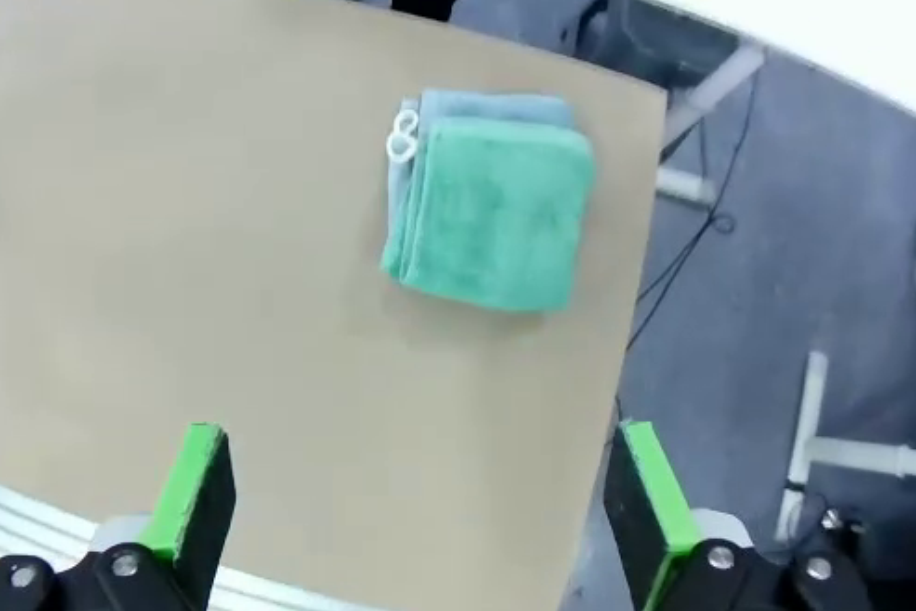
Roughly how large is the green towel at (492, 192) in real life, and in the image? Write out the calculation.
Real size ≈ 17.4 cm
Endpoints: (472, 302), (505, 122)
Size in the image = sqrt((505 - 472)^2 + (302 - 122)^2) = 183 px
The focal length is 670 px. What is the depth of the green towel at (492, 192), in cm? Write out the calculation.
Distance from the camera = focal length * real size / size in the image = 670 * 17.4 / 183 = 63.7 cm
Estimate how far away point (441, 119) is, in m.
0.636
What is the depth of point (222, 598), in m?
0.730
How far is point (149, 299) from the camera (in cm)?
64.4
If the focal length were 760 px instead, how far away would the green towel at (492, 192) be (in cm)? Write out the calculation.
Distance from the camera = focal length * real size / size in the image = 760 * 17.4 / 183 = 72.3 cm
